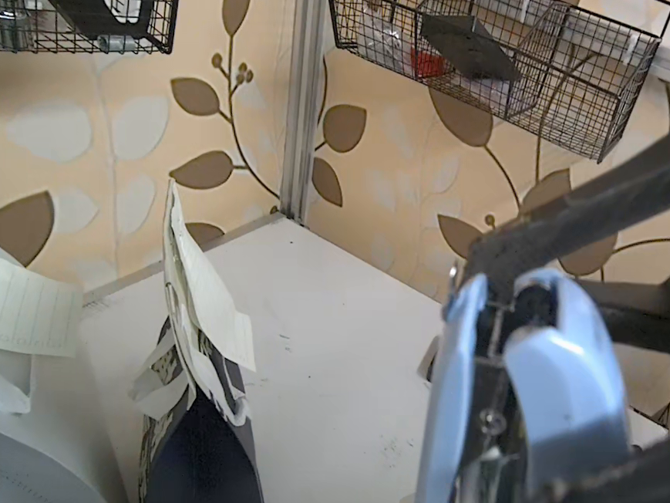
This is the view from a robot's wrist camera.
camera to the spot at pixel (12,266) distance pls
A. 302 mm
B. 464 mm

B. 464 mm

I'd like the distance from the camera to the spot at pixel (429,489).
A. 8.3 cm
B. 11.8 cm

A. 8.3 cm

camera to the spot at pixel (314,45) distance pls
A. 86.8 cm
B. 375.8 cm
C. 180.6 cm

A. 86.8 cm

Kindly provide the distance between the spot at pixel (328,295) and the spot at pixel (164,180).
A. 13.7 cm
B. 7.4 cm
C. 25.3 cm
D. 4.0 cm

C. 25.3 cm

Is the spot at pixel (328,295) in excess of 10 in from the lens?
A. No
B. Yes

B. Yes

